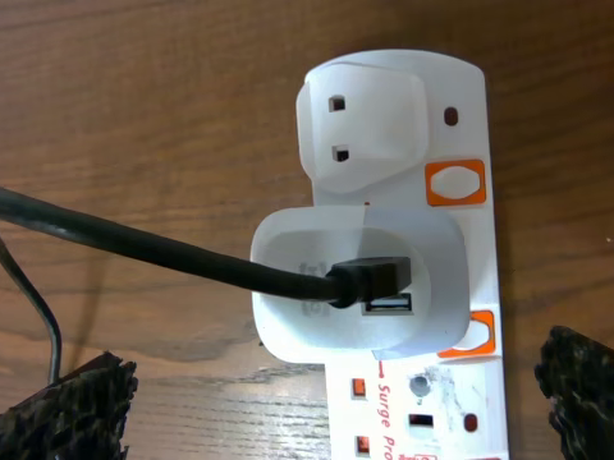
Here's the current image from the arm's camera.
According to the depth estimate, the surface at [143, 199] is 212mm from the camera.
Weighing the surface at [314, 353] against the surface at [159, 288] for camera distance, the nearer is the surface at [314, 353].
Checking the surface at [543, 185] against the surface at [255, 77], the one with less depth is the surface at [543, 185].
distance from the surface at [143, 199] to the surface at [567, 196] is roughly 191mm
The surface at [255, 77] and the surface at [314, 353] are 128mm apart.
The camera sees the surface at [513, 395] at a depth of 163mm.
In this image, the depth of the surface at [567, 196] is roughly 155mm.
